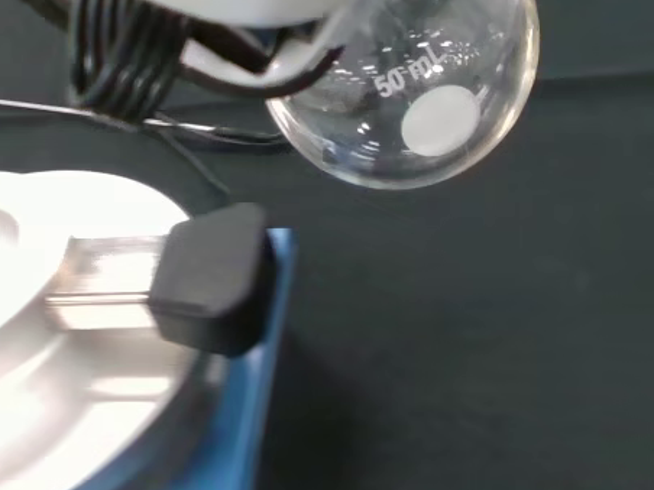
Report the depth value at the spot at pixel (540, 422). Give it in millimetres. Use a full sentence.
Along the camera's viewing axis, the spot at pixel (540, 422) is 328mm out.
Report the depth value at the spot at pixel (647, 75). Give it in millimetres. Use a full sentence.
Along the camera's viewing axis, the spot at pixel (647, 75) is 457mm out.
Report the depth value at the spot at pixel (518, 155). Give it in millimetres. Use a full sentence.
Along the camera's viewing axis, the spot at pixel (518, 155) is 431mm out.
Report the depth value at the spot at pixel (22, 258). Give it in millimetres. Use a full sentence.
Along the camera's viewing axis, the spot at pixel (22, 258) is 247mm out.
Report the depth value at the spot at pixel (392, 334). Give it in millimetres. Use a full sentence.
Along the camera's viewing axis, the spot at pixel (392, 334) is 366mm out.
Report the depth value at the spot at pixel (113, 470). Give it in millimetres. Use a full sentence.
Along the camera's viewing axis, the spot at pixel (113, 470) is 232mm out.
